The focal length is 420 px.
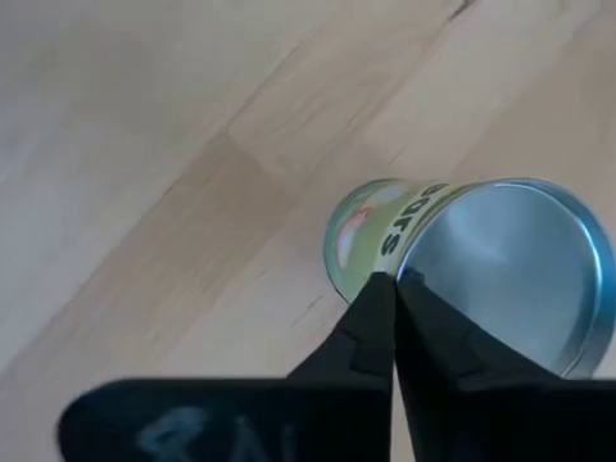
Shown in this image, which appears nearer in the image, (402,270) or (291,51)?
(402,270)

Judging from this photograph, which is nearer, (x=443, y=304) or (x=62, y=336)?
(x=443, y=304)

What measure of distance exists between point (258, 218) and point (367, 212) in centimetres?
5.3

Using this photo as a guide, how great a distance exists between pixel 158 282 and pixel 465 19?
0.585 feet

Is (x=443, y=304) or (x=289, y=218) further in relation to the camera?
(x=289, y=218)

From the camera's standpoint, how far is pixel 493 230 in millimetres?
114

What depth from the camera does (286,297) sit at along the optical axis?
7.44 inches

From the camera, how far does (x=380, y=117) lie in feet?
0.602

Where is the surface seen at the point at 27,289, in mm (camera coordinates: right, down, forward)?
(-111, 23, 175)

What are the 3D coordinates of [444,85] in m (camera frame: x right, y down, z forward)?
(0.063, -0.067, 0.186)

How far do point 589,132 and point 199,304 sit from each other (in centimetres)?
20.8

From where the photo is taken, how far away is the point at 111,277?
17.8 cm

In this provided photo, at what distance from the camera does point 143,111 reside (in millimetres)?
171

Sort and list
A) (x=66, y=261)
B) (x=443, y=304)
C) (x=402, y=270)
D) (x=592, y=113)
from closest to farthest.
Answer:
(x=443, y=304)
(x=402, y=270)
(x=66, y=261)
(x=592, y=113)

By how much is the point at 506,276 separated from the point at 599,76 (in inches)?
5.93

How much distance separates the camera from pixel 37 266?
174mm

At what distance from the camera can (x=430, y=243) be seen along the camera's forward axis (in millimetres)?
113

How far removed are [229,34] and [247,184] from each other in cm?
6.1

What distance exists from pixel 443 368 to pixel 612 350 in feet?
0.733

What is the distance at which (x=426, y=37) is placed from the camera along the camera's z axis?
181 mm

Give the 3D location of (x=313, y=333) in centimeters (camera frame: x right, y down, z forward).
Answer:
(0.3, 4.7, 19.3)

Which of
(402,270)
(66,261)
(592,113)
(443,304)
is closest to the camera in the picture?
(443,304)

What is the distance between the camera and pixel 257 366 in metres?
0.192
